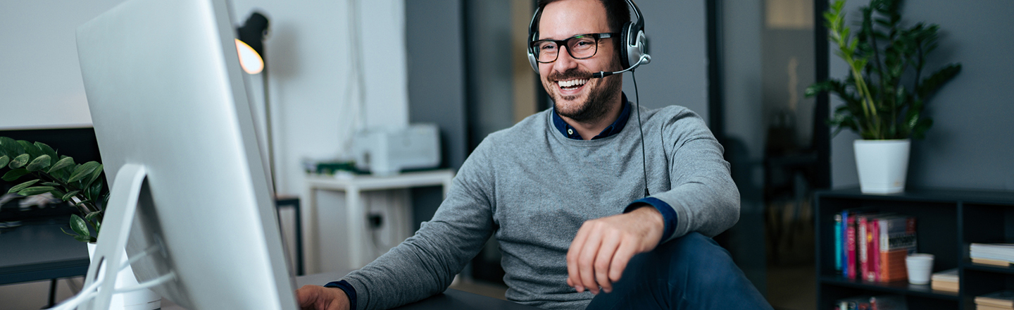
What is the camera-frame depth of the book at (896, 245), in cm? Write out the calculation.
Opposite edges: (895, 216), (898, 281)
Physical size across the line of sight ≈ 20.3 cm
Apparent size = √((898 − 895)² + (281 − 216)²) = 65 px
Focal length ≈ 670 px
Depth = focal length × physical size / apparent size = 670 × 20.3 / 65 = 209.2 cm
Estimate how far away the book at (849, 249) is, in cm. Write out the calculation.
Opposite edges: (849, 210), (850, 279)
Physical size across the line of sight ≈ 22.3 cm
Apparent size = √((850 − 849)² + (279 − 210)²) = 69 px
Depth = focal length × physical size / apparent size = 670 × 22.3 / 69 = 216.5 cm
